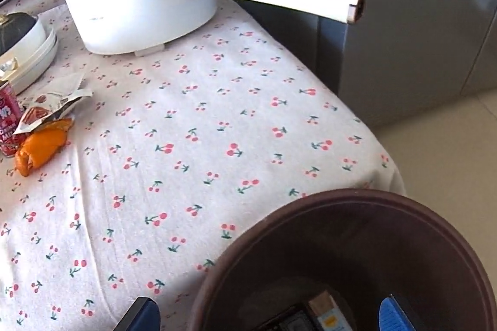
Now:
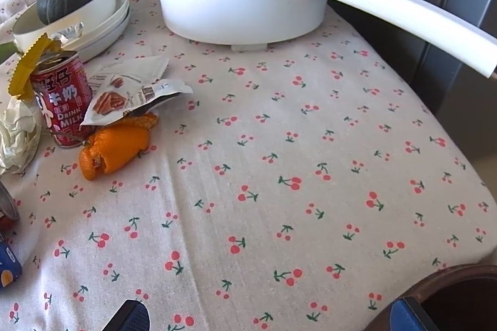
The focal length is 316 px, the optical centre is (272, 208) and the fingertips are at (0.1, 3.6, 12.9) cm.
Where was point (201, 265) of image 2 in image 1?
[93, 220]
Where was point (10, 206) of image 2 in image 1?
out of view
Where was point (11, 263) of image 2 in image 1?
out of view
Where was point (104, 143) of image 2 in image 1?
[29, 144]
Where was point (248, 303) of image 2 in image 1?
[124, 243]
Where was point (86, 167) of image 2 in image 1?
[19, 165]
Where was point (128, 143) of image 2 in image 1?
[48, 142]
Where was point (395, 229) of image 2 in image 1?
[251, 170]
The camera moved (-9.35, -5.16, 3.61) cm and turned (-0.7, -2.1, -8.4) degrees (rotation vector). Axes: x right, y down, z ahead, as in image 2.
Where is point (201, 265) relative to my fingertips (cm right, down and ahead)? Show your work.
Same point in image 1: (93, 220)
Lens distortion: too large to triangulate
Depth by eye ≈ 20.2 cm
Right of the camera ≈ -4.7 cm
Down from the camera ≈ 3.8 cm
From the fingertips = (right, down, depth) − fingertips = (-4.7, 3.8, 20.2) − (0.1, 3.6, 12.9) = (-4.8, 0.2, 7.3) cm
Is that point where the fingertips would close? no
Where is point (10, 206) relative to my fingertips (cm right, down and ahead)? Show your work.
Same point in image 1: out of view, so can't triangulate
Depth by eye ≈ 21.2 cm
Right of the camera ≈ -23.6 cm
Down from the camera ≈ -0.1 cm
From the fingertips = (right, down, depth) − fingertips = (-23.6, -0.1, 21.2) − (0.1, 3.6, 12.9) = (-23.7, -3.7, 8.3) cm
Is that point where the fingertips would close? no
